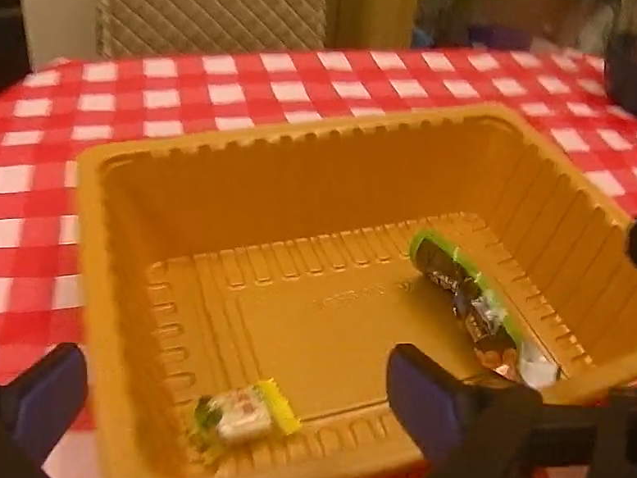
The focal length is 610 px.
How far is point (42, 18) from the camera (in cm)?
132.1
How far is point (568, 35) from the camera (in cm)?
128.0
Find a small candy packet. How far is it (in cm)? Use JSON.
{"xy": [238, 416], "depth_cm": 24.9}
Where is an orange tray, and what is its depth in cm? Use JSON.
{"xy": [238, 257], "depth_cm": 35.2}
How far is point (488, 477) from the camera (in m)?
0.07
